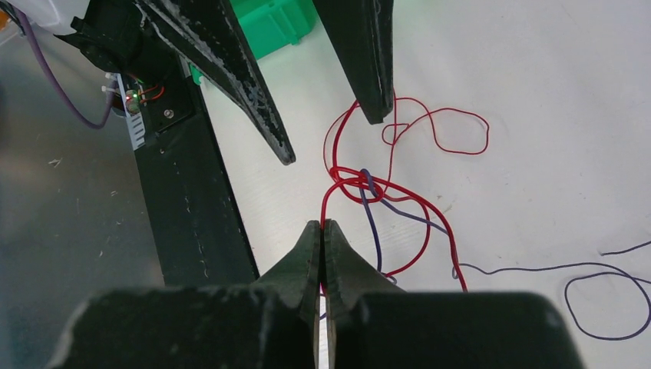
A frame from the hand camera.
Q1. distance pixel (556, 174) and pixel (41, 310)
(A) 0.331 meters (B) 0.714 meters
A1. (B) 0.714 meters

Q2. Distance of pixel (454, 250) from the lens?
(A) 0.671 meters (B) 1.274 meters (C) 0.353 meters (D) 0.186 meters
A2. (C) 0.353 meters

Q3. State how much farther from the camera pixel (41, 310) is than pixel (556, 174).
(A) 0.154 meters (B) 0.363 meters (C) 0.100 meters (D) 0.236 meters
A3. (A) 0.154 meters

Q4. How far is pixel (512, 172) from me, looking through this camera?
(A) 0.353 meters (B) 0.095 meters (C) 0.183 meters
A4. (A) 0.353 meters

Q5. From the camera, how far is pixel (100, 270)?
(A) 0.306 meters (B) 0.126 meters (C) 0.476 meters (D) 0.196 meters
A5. (C) 0.476 meters

